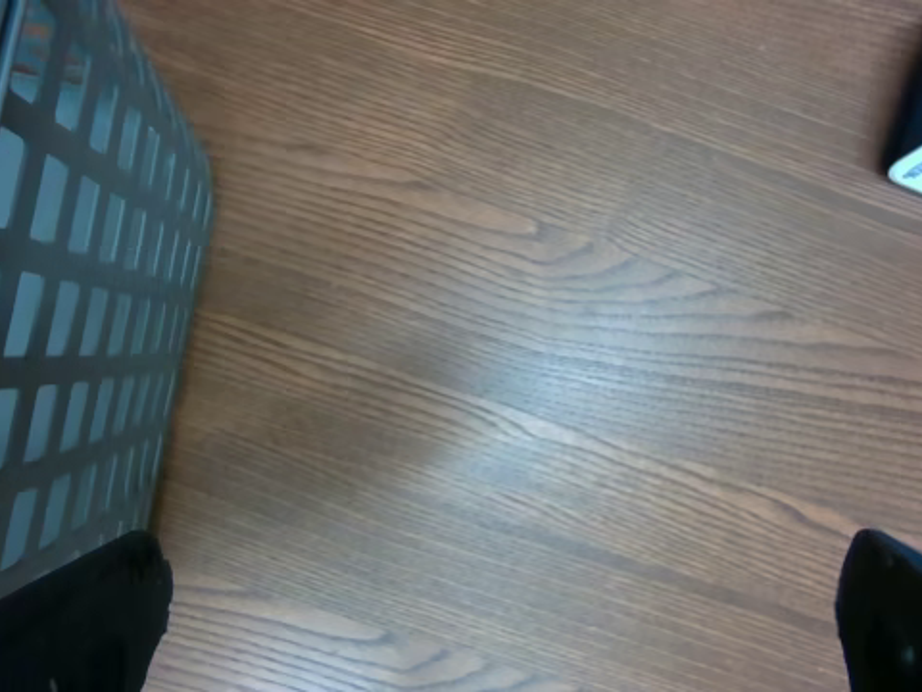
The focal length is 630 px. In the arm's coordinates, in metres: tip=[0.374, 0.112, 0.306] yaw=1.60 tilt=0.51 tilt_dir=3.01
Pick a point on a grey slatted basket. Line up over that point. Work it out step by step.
Grey slatted basket: at (33, 183)
Where the gripper would land: (428, 421)
Error right in the image: about -0.116 m
Error up in the image: about 0.081 m
Image right, in the arm's axes = (cos(yaw), sin(yaw)) = (cos(1.60), sin(1.60)) = (-0.029, 1.000)
Image up, in the arm's axes = (-sin(yaw), cos(yaw)) = (-1.000, -0.029)
Move = error right * image right + error up * image up = -0.116 * (-0.029, 1.000) + 0.081 * (-1.000, -0.029) = (-0.078, -0.118) m
New position = tip + move = (0.374, 0.112) + (-0.078, -0.118) = (0.296, -0.006) m
Distance to move = sqrt((-0.078)^2 + (-0.118)^2) = 0.141 m
Lined up before the move (within 0.02 m)? 0.141 >= 0.02, so no
